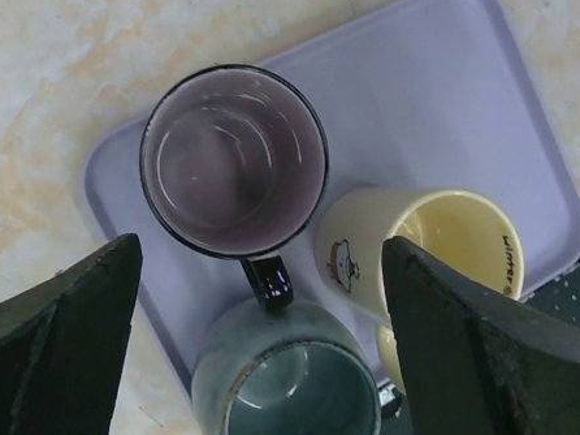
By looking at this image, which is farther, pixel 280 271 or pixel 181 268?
pixel 181 268

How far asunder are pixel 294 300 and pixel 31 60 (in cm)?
20.4

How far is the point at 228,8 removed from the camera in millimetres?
310

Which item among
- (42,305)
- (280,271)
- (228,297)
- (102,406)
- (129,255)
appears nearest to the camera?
(42,305)

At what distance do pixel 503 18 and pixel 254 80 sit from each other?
21.5 cm

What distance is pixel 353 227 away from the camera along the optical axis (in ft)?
0.920

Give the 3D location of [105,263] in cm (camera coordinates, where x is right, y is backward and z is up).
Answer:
(-4.4, -11.9, -1.1)

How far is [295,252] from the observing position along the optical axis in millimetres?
331

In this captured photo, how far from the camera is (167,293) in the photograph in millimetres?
309

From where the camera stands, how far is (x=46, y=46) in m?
0.282

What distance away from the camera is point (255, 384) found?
312 millimetres

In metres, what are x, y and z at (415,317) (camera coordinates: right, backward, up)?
(0.029, -0.121, -0.023)

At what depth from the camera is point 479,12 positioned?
1.165 ft

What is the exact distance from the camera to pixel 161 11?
0.299 metres

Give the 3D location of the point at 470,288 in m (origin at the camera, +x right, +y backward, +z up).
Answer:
(0.036, -0.105, -0.014)

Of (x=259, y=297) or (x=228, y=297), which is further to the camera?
(x=228, y=297)

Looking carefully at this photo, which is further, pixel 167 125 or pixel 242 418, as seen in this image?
pixel 242 418

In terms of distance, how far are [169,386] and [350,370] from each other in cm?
11.8

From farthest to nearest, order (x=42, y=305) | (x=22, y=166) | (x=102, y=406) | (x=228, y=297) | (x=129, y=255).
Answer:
1. (x=228, y=297)
2. (x=22, y=166)
3. (x=129, y=255)
4. (x=102, y=406)
5. (x=42, y=305)

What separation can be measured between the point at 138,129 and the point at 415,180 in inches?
7.30

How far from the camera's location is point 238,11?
312 mm

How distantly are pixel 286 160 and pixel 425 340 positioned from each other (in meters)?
0.180

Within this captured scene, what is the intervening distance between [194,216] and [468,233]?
0.157 m
